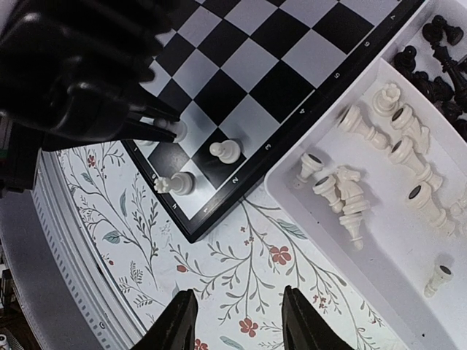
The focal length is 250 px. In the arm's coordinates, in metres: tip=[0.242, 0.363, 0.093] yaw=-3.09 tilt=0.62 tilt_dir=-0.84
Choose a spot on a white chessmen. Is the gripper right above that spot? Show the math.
White chessmen: pixel (404, 122)
Going straight down, the gripper lands at: (285, 248)
Error right in the image ~ 0.081 m
Error up in the image ~ 0.081 m
Image right, in the arm's axes = (cos(yaw), sin(yaw)) = (cos(-3.09), sin(-3.09)) = (-0.999, -0.052)
Image up, in the arm's axes = (-sin(yaw), cos(yaw)) = (0.052, -0.999)
Move = error right * image right + error up * image up = 0.081 * (-0.999, -0.052) + 0.081 * (0.052, -0.999) = (-0.077, -0.085) m
Goal = tip + move = (0.242, 0.363) + (-0.077, -0.085) = (0.165, 0.278) m
Length of the move = sqrt((-0.077)**2 + (-0.085)**2) = 0.115 m
Lined up (within 0.02 m)? 0.115 >= 0.02, so no
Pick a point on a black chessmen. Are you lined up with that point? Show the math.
Black chessmen: pixel (404, 60)
Going straight down, the gripper lands at: (285, 248)
Error right in the image ~ 0.091 m
Error up in the image ~ 0.124 m
Image right, in the arm's axes = (cos(yaw), sin(yaw)) = (cos(-3.09), sin(-3.09)) = (-0.999, -0.052)
Image up, in the arm's axes = (-sin(yaw), cos(yaw)) = (0.052, -0.999)
Move = error right * image right + error up * image up = 0.091 * (-0.999, -0.052) + 0.124 * (0.052, -0.999) = (-0.084, -0.129) m
Goal = tip + move = (0.242, 0.363) + (-0.084, -0.129) = (0.158, 0.234) m
Length of the move = sqrt((-0.084)**2 + (-0.129)**2) = 0.154 m
Lined up (within 0.02 m)? 0.154 >= 0.02, so no
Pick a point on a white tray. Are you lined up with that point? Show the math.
White tray: pixel (391, 271)
Going straight down, the gripper lands at: (285, 248)
Error right in the image ~ 0.076 m
Error up in the image ~ -0.015 m
Image right, in the arm's axes = (cos(yaw), sin(yaw)) = (cos(-3.09), sin(-3.09)) = (-0.999, -0.052)
Image up, in the arm's axes = (-sin(yaw), cos(yaw)) = (0.052, -0.999)
Move = error right * image right + error up * image up = 0.076 * (-0.999, -0.052) + (-0.015) * (0.052, -0.999) = (-0.077, 0.011) m
Goal = tip + move = (0.242, 0.363) + (-0.077, 0.011) = (0.165, 0.374) m
Length of the move = sqrt((-0.077)**2 + 0.011**2) = 0.078 m
Lined up (within 0.02 m)? 0.078 >= 0.02, so no
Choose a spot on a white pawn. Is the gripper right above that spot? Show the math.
White pawn: pixel (228, 151)
Going straight down, the gripper lands at: (285, 248)
Error right in the image ~ -0.031 m
Error up in the image ~ 0.069 m
Image right, in the arm's axes = (cos(yaw), sin(yaw)) = (cos(-3.09), sin(-3.09)) = (-0.999, -0.052)
Image up, in the arm's axes = (-sin(yaw), cos(yaw)) = (0.052, -0.999)
Move = error right * image right + error up * image up = -0.031 * (-0.999, -0.052) + 0.069 * (0.052, -0.999) = (0.035, -0.067) m
Goal = tip + move = (0.242, 0.363) + (0.035, -0.067) = (0.277, 0.296) m
Length of the move = sqrt(0.035**2 + (-0.067)**2) = 0.076 m
Lined up (within 0.02 m)? 0.076 >= 0.02, so no
